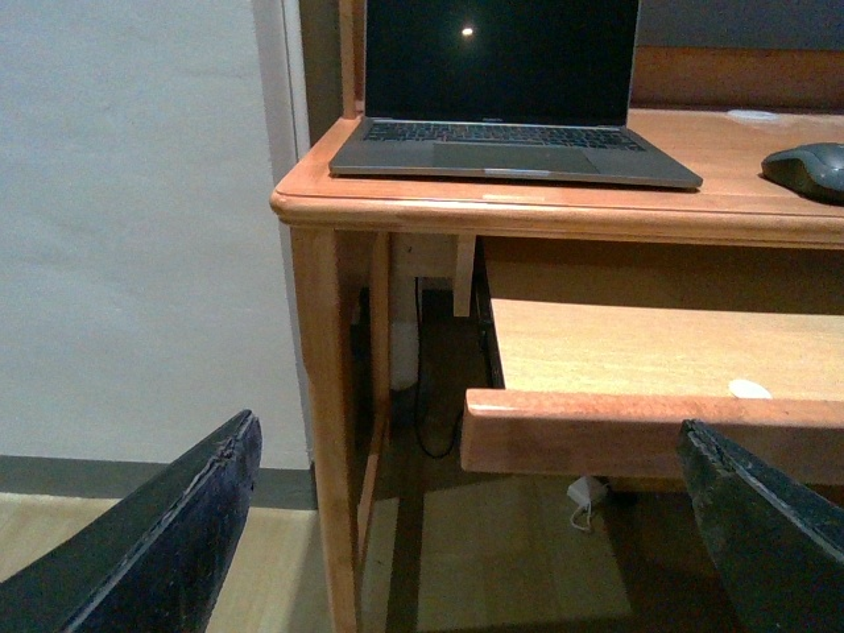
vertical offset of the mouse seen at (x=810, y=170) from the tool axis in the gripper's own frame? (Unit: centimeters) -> 3.0 down
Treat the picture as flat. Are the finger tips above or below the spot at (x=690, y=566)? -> above
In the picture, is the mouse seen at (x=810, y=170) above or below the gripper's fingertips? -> above
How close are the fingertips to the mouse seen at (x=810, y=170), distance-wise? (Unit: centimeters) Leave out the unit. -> 44.3
